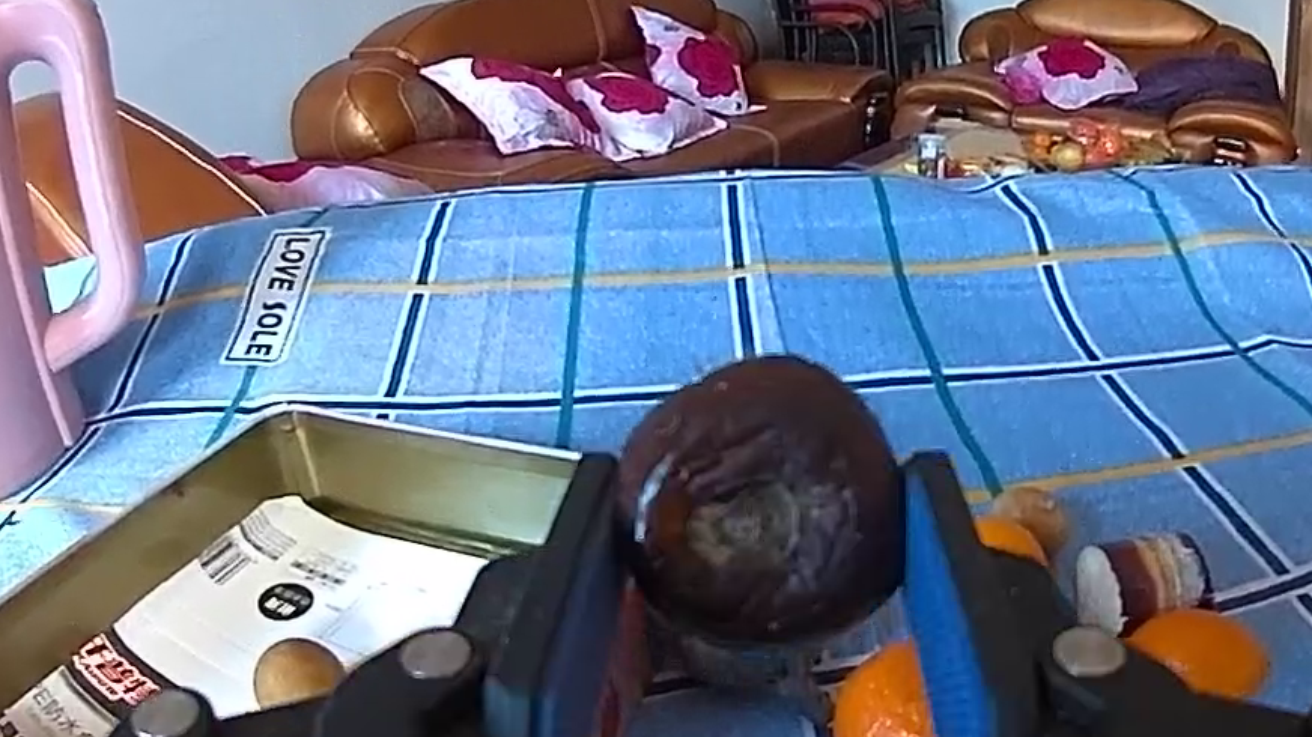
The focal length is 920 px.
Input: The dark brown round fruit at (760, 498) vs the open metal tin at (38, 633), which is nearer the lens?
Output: the dark brown round fruit
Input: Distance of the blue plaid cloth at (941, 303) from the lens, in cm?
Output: 43.1 centimetres
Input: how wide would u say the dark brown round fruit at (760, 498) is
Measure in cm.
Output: 3.3 centimetres
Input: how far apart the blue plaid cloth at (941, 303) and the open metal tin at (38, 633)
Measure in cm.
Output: 38.8 centimetres
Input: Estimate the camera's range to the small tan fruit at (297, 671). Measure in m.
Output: 0.192 metres
